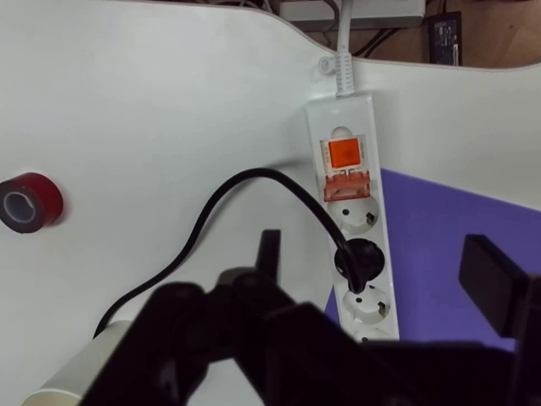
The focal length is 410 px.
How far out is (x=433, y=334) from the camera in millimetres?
389

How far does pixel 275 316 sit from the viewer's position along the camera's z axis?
0.313 feet

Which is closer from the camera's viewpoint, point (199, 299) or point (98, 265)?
point (199, 299)

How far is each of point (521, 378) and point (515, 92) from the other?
0.292 meters

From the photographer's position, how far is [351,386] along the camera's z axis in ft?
0.236

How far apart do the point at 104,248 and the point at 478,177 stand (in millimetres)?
353

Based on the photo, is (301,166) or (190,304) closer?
(190,304)

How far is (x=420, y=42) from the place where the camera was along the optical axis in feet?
3.235

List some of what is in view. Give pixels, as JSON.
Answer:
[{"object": "black plug", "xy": [360, 259]}, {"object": "extension cord", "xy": [354, 225]}, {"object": "looping black cable", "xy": [194, 234]}]

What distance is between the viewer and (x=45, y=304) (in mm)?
462

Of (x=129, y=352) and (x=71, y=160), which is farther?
(x=71, y=160)

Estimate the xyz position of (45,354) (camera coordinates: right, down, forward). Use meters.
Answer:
(-0.255, 0.173, 0.490)

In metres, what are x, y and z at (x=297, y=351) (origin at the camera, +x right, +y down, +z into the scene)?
(0.006, 0.031, 0.085)

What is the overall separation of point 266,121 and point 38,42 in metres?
0.198

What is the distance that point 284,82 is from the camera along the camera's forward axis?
0.329 metres

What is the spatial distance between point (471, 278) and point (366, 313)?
213 mm

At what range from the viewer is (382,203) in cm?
31.0

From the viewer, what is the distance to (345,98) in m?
0.288
